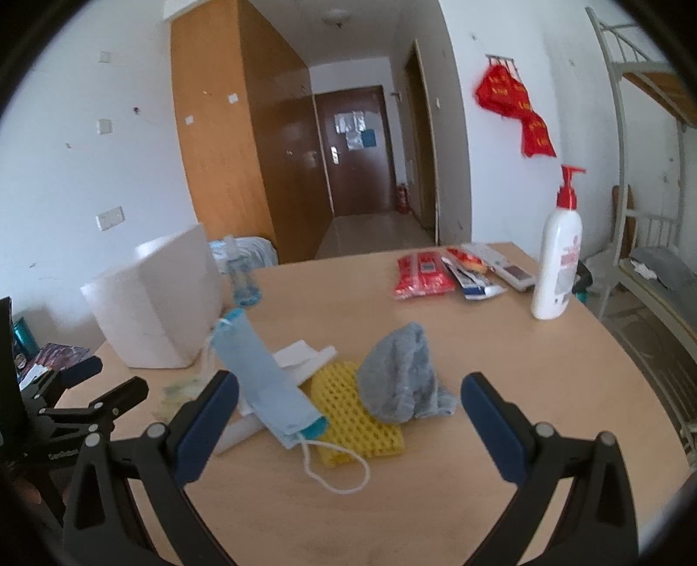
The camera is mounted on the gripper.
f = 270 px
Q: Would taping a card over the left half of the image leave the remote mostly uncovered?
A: yes
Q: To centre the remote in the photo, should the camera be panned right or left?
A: right
